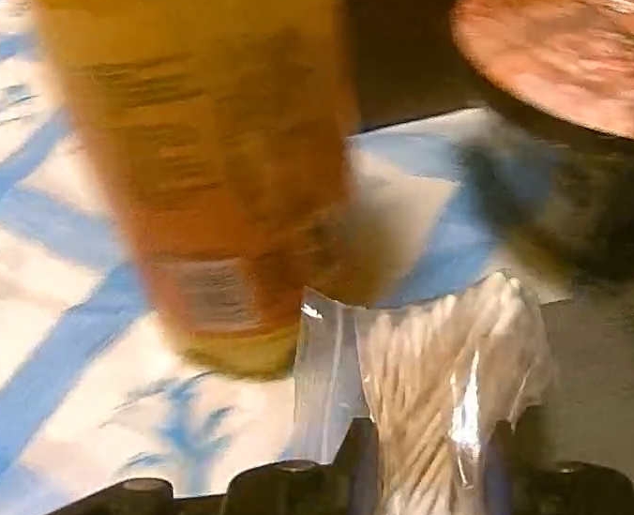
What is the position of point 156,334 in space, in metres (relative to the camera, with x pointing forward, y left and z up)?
(0.262, 0.062, -0.029)

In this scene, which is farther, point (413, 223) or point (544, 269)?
point (413, 223)

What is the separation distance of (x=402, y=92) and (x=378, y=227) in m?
0.071

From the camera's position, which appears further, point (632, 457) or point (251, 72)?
point (632, 457)

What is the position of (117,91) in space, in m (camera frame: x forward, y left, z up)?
(0.161, 0.049, 0.039)

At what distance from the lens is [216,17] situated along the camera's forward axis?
0.496ft

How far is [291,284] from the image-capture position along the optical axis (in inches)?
8.59

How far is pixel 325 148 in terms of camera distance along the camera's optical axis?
0.198m

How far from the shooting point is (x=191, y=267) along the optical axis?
0.678 feet

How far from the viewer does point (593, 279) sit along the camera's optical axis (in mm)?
250

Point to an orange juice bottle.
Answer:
(181, 9)

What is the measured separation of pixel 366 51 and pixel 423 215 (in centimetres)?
7.5

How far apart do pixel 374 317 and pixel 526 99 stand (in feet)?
0.270

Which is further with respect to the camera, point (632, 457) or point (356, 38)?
point (356, 38)

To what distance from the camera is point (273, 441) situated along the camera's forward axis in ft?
0.745

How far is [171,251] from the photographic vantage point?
0.202 metres

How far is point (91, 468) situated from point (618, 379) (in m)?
0.176

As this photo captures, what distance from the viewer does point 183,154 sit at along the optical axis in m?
0.174
